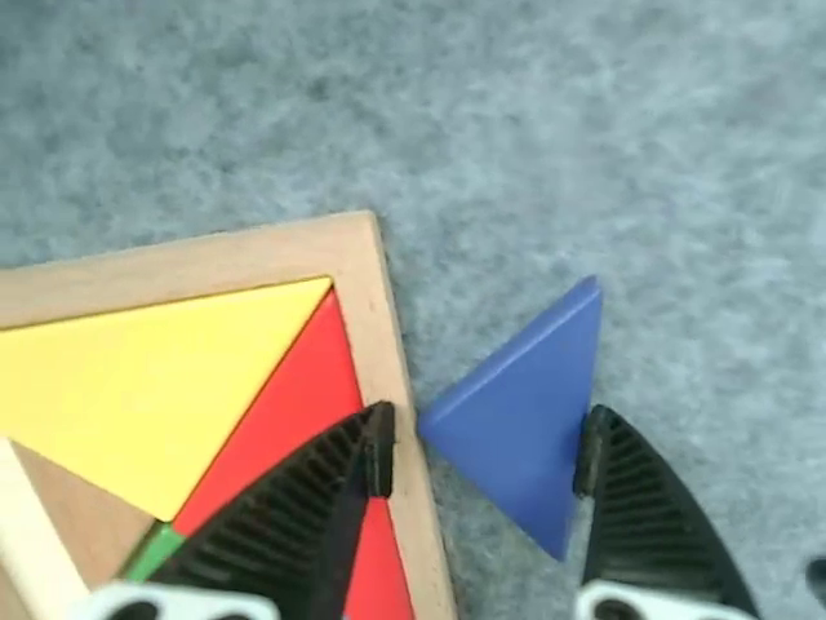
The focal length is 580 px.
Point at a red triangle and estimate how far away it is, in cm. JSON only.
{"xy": [296, 413], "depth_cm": 11.7}
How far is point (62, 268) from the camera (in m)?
0.109
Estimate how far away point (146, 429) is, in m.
0.120
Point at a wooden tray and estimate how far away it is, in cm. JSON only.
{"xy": [386, 296], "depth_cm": 10.9}
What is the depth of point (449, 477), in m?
0.134
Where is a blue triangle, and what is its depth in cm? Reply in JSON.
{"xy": [524, 413], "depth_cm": 11.4}
